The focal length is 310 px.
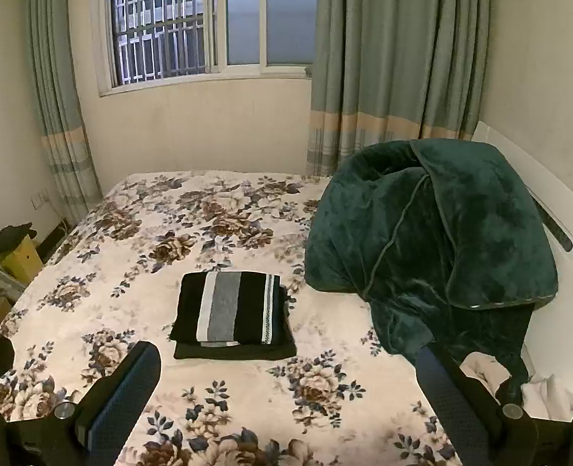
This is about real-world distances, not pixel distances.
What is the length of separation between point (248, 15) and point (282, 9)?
18.9 centimetres

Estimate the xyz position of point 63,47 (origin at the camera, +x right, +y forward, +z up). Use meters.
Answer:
(-1.349, 1.261, 1.171)

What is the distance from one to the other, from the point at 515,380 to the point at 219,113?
1749mm

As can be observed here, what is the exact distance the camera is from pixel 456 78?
1.20 metres

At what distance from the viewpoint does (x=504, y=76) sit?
1018mm

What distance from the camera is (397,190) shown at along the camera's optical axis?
36.43 inches

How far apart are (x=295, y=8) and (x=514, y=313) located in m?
1.68

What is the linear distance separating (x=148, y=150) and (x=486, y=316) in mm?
1907

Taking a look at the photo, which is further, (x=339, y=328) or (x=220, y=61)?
(x=220, y=61)

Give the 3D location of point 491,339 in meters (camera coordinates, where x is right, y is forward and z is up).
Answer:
(0.581, 0.699, -0.289)

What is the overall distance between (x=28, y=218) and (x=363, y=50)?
90.30 inches

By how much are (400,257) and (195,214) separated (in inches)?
32.28

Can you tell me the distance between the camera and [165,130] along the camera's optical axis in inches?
65.56

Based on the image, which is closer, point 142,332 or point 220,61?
point 142,332

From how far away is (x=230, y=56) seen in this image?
1535 mm

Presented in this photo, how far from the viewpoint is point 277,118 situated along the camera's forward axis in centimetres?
156.7

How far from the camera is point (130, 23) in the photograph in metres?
1.46

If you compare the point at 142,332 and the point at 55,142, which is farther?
the point at 55,142

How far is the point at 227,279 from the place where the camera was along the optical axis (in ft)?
2.73

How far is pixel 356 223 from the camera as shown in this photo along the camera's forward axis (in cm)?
91.2

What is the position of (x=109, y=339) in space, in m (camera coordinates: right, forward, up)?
(-0.503, 0.737, -0.293)
